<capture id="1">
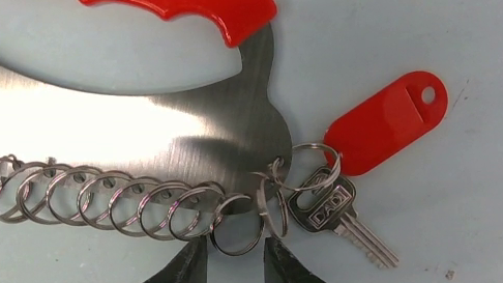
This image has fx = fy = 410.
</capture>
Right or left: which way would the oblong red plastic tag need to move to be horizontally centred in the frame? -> left
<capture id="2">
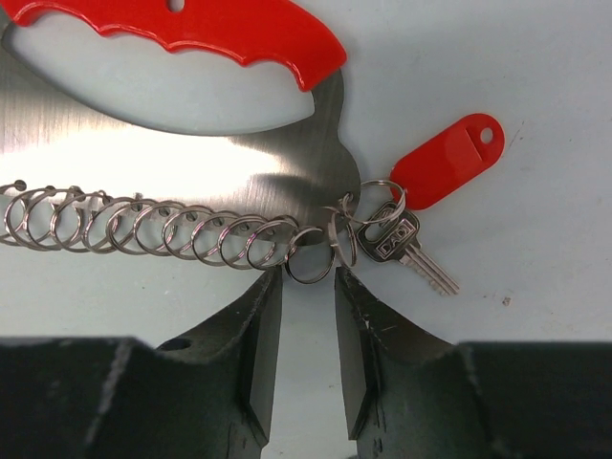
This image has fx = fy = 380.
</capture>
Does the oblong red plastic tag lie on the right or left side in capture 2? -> right
